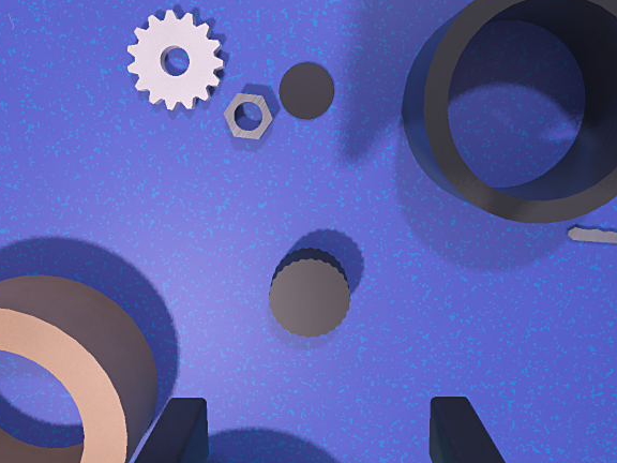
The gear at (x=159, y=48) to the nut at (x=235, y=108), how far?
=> From the gear at (x=159, y=48) to the nut at (x=235, y=108) it is 0.042 m.
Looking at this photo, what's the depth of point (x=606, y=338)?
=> Along the camera's viewing axis, point (x=606, y=338) is 0.275 m out.
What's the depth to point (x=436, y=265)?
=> The picture puts point (x=436, y=265) at a depth of 0.268 m.
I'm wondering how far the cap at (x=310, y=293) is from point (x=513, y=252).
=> From point (x=513, y=252) to the cap at (x=310, y=293) it is 0.103 m.
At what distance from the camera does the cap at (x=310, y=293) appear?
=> Looking through the camera, the cap at (x=310, y=293) is about 0.246 m away.
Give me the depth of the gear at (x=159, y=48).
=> The range from the camera to the gear at (x=159, y=48) is 0.241 m.
